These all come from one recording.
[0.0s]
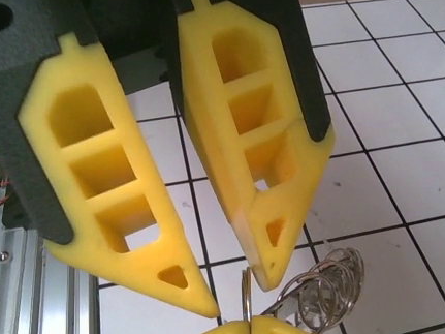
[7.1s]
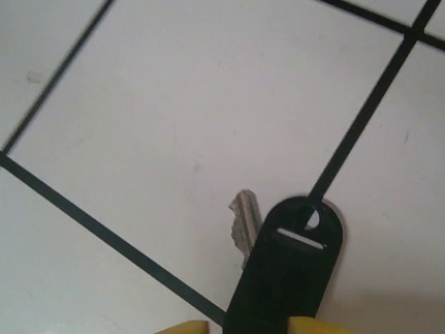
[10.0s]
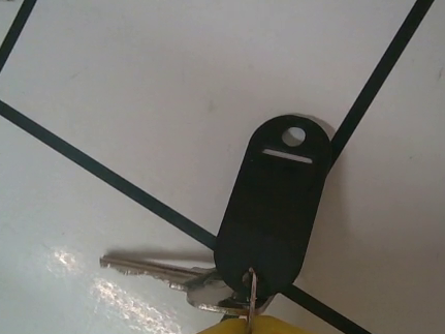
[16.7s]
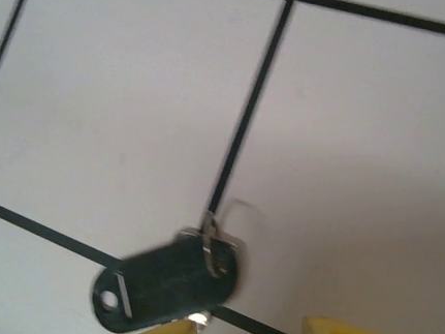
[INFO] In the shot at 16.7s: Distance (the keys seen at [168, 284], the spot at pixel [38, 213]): 5.4 centimeters
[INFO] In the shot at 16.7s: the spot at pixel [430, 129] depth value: 11.3 centimeters
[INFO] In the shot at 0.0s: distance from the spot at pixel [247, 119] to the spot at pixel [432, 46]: 59.1 centimeters
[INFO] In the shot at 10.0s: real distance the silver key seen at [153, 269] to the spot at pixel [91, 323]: 2.6 centimeters
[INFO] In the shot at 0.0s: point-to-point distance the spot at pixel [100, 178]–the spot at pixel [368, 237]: 34.6 centimeters
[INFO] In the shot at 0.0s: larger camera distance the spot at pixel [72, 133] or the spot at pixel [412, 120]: The spot at pixel [412, 120]
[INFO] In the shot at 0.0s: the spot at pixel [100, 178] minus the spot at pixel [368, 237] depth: -29.5 centimeters
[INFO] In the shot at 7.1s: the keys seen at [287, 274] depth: 10.8 centimeters
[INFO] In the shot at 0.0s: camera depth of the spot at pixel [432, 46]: 58.2 centimeters
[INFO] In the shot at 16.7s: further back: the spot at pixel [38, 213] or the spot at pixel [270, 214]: The spot at pixel [38, 213]
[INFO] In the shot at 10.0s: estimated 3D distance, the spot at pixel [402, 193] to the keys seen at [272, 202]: 3.5 centimeters
